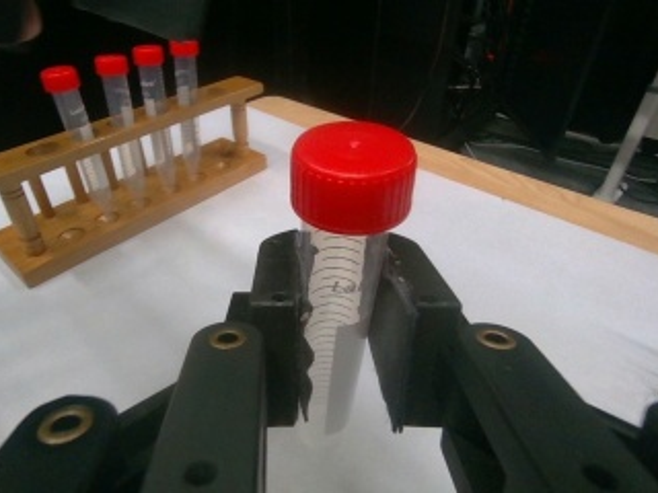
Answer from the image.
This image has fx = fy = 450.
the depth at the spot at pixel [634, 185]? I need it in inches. Around 66 inches.
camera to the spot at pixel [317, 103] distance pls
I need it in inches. Around 66 inches.
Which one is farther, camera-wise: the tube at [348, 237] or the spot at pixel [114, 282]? The spot at pixel [114, 282].
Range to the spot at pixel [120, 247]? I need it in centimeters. Around 34 centimeters.
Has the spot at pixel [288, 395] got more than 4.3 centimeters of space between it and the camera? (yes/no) Yes.
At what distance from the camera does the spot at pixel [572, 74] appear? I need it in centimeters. Around 146 centimeters.
